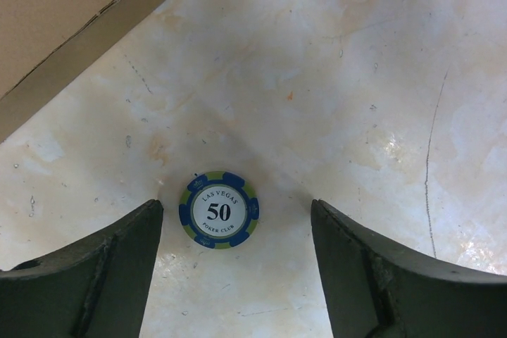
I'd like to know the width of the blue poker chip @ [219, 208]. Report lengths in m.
It's about 0.040 meters across.
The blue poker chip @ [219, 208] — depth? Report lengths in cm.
15.2 centimeters from the camera.
